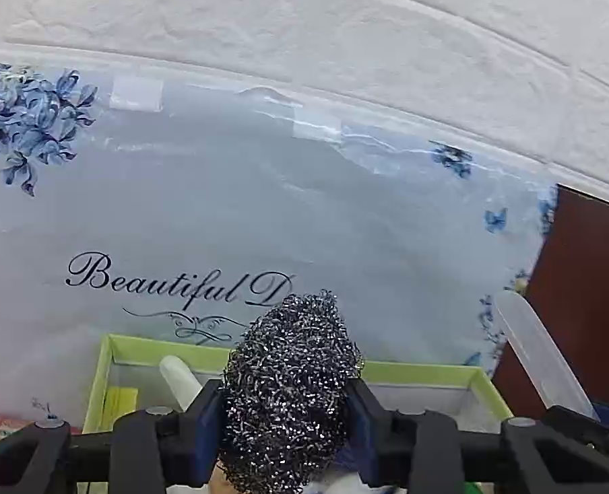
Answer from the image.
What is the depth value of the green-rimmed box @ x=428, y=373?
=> 354 mm
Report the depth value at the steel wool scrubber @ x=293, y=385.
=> 134 mm
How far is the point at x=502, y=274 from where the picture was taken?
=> 347 mm
